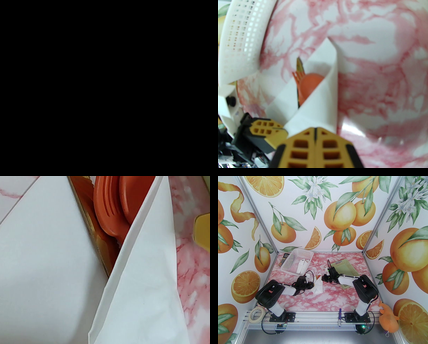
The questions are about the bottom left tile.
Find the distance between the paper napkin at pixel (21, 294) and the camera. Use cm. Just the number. 8.3
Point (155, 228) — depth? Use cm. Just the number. 13.0
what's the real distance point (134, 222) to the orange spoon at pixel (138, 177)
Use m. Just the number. 0.026
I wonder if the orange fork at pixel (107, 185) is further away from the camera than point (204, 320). No
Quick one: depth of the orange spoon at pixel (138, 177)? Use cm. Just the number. 12.2
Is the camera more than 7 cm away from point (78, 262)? Yes
